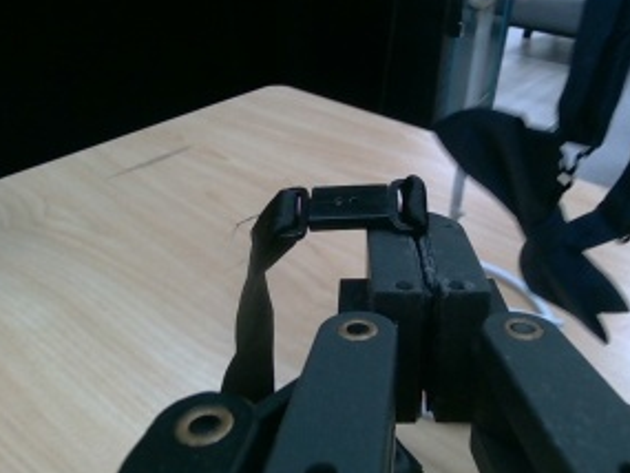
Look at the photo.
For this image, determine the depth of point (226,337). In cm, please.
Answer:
30.2
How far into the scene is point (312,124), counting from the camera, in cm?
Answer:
55.9
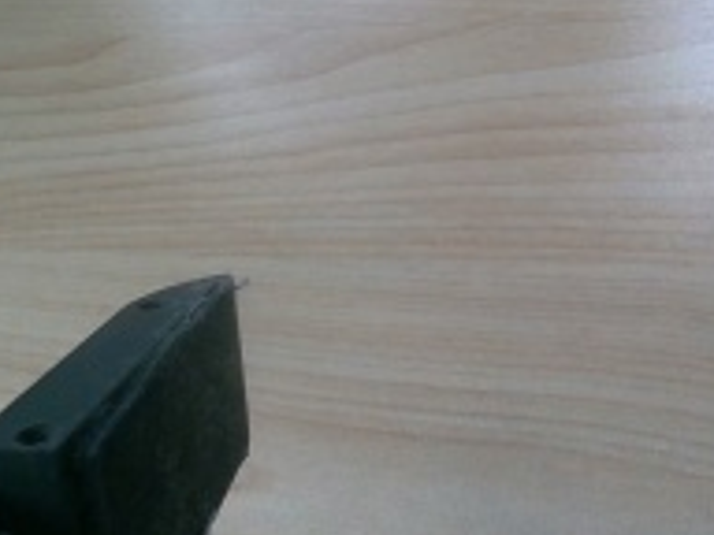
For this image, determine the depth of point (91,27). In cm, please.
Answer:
26.7
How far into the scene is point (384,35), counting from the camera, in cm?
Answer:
22.4
